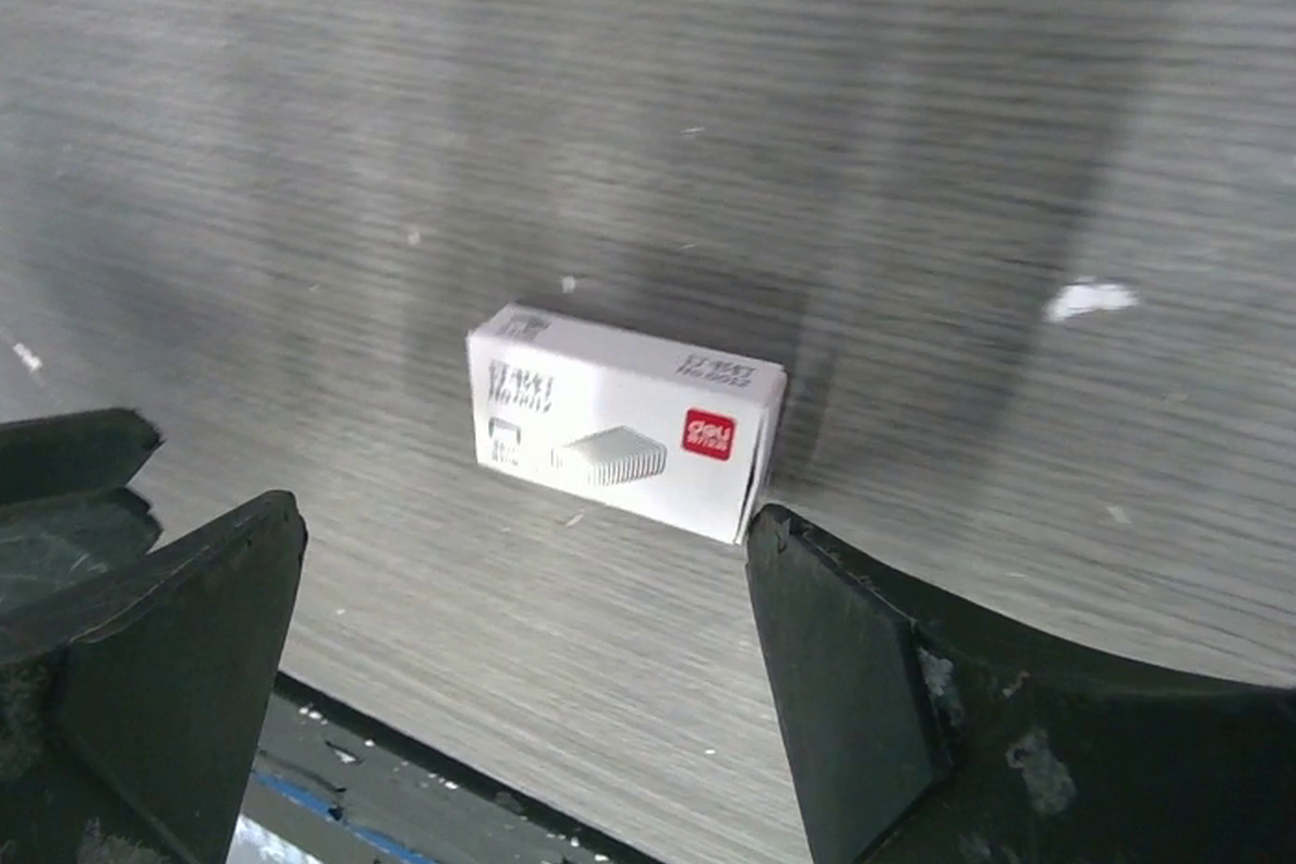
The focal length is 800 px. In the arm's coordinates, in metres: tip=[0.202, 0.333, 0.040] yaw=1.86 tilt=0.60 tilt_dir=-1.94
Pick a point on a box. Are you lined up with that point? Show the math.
Box: pixel (622, 415)
Spot straight below the gripper: (546, 490)
Error right in the picture ≈ 0.015 m
Error up in the picture ≈ 0.021 m
Picture right, in the arm's axes = (cos(yaw), sin(yaw)) = (cos(1.86), sin(1.86)) = (-0.285, 0.958)
Picture up, in the arm's axes = (-sin(yaw), cos(yaw)) = (-0.958, -0.285)
Move = error right × picture right + error up × picture up = 0.015 × (-0.285, 0.958) + 0.021 × (-0.958, -0.285) = (-0.024, 0.008) m
Target = tip + move = (0.202, 0.333) + (-0.024, 0.008) = (0.178, 0.341) m
Length of the move = √((-0.024)² + 0.008²) = 0.025 m
Lined up (within 0.02 m)? 0.025 ≥ 0.02, so no
